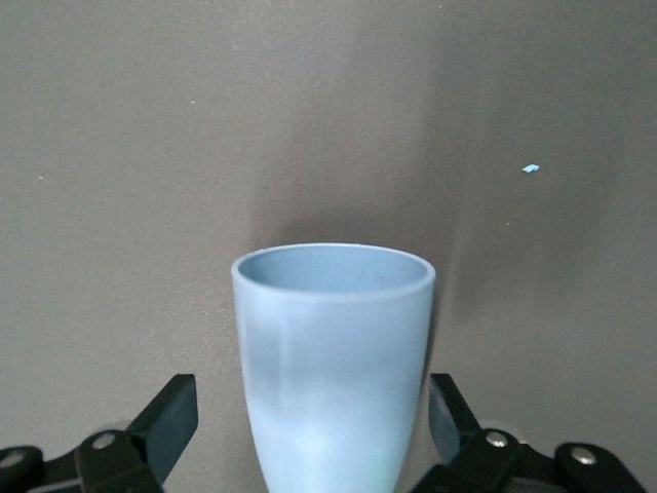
### Using depth, how far is pixel [639, 92] from pixel [603, 227]? A rough figure will do. Tell me briefly.
Roughly 65 mm in a straight line.

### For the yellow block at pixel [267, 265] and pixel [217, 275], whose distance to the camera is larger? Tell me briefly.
I can't see the yellow block here.

### Q: distance between pixel [163, 336] and pixel [306, 460]? A rough figure will do. Tell me briefly.
~100 mm

### Kindly provide the distance between the cup at pixel [331, 359] and pixel [409, 381]. A rough figure will do. Tell me briefly.
My estimate is 44 mm.

